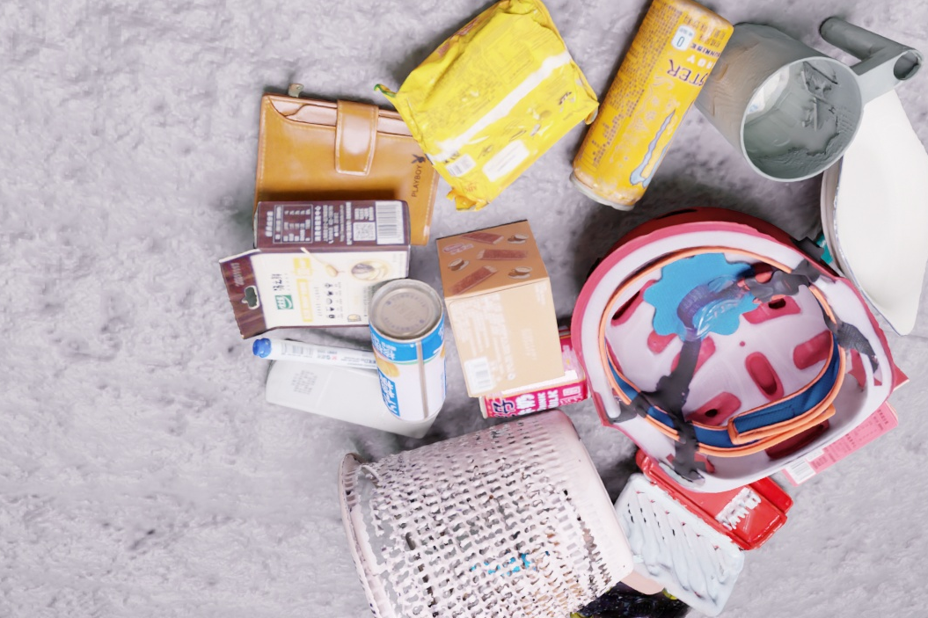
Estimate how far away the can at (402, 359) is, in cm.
61.5
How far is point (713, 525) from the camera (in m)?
0.776
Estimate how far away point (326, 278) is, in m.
0.564
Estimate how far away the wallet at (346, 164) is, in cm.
58.4
